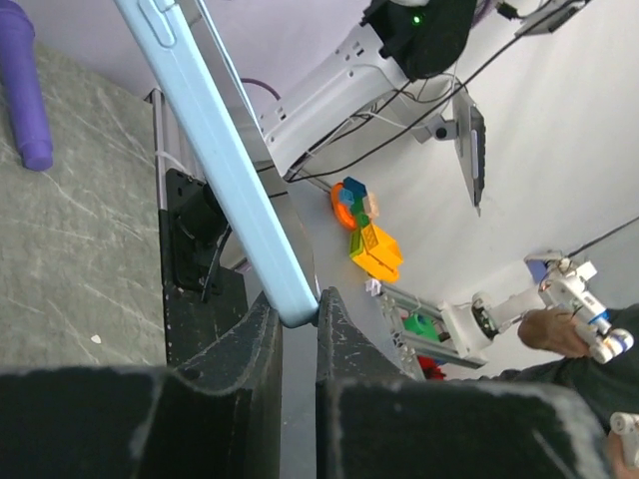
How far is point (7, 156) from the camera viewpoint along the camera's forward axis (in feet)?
1.452

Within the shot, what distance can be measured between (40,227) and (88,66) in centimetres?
35.6

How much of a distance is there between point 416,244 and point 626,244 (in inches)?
50.41

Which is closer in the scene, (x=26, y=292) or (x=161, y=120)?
(x=26, y=292)

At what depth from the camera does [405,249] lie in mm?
1776

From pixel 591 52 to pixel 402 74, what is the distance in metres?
1.018

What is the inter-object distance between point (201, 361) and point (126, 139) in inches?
23.50

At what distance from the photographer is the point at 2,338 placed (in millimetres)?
344

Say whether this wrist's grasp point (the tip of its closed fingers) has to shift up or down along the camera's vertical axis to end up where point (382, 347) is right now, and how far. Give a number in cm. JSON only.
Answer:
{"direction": "down", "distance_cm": 18.6}

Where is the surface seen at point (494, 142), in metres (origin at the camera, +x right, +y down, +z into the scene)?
(0.556, -0.309, 1.359)

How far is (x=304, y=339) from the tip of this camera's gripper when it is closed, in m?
0.055

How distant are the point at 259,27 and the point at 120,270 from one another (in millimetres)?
446

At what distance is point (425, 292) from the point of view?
7.347 feet

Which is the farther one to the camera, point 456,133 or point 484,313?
point 484,313

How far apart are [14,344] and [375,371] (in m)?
0.379

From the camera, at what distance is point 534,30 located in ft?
2.095

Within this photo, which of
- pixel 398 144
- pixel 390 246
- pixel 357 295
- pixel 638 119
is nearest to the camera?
pixel 357 295

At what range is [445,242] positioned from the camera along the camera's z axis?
183.7 cm

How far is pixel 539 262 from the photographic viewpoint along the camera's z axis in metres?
2.266

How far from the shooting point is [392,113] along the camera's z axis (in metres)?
0.847

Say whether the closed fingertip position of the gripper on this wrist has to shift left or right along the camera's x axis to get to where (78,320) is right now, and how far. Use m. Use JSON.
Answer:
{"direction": "left", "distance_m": 0.219}

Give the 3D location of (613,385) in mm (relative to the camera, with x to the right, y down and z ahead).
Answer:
(642, 319, 924)

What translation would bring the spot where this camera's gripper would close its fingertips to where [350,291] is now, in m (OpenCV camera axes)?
(0.067, 0.083, 0.689)

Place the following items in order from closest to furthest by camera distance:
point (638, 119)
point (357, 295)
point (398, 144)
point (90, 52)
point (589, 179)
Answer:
point (90, 52)
point (357, 295)
point (398, 144)
point (638, 119)
point (589, 179)

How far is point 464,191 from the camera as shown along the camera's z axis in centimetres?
154.6

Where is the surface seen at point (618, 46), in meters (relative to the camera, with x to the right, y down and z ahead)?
(0.809, -0.522, 1.149)
